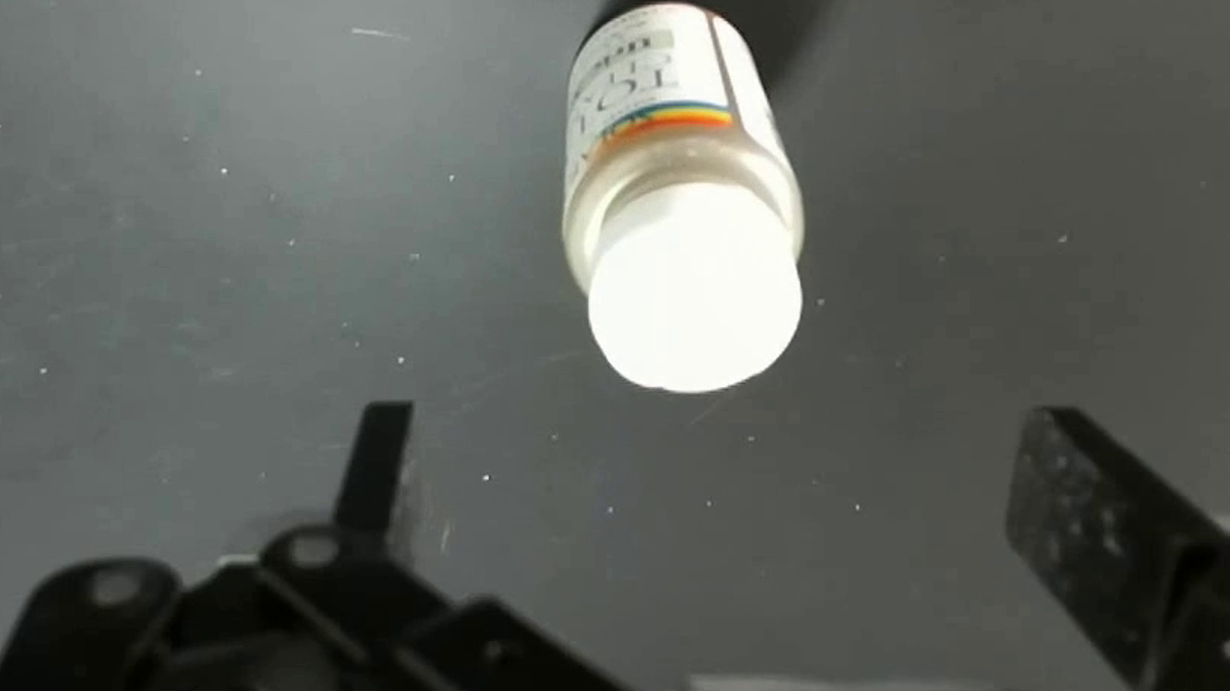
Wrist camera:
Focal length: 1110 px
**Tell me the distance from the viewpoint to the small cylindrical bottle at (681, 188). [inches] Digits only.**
8.3

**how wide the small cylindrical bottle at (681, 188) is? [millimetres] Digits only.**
48

